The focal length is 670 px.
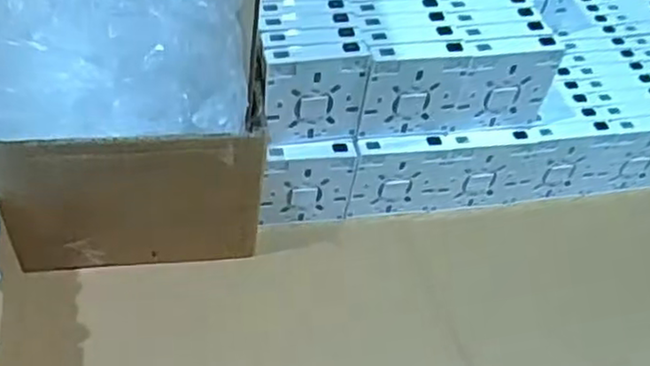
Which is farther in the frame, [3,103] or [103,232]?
[103,232]

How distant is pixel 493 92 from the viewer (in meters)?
0.617

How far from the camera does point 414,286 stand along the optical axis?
62.9 cm

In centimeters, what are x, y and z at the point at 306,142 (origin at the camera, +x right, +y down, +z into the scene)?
(-1.7, -3.6, 60.5)

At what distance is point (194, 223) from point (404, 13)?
25.7 centimetres

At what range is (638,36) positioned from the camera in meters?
0.787

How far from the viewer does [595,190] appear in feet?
2.401

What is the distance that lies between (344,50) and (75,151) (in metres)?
0.225

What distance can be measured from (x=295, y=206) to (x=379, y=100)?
0.126 metres

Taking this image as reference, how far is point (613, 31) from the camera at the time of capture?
2.581 feet

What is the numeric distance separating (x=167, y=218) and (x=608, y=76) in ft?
1.570

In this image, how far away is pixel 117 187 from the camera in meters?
0.523

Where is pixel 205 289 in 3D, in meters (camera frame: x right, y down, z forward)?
(-0.108, 0.096, 0.600)

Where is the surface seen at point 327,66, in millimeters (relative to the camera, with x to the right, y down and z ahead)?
(1, -94, 552)

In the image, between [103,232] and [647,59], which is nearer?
[103,232]

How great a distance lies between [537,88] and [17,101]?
0.439 m

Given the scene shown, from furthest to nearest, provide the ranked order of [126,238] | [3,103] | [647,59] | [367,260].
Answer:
1. [647,59]
2. [367,260]
3. [126,238]
4. [3,103]

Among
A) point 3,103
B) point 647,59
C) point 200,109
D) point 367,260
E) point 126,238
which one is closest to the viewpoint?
point 3,103

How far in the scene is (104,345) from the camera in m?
0.532

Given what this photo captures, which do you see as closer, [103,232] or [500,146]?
[103,232]

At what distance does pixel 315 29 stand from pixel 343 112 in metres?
0.074

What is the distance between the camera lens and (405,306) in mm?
606

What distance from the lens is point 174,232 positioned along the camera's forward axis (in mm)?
567
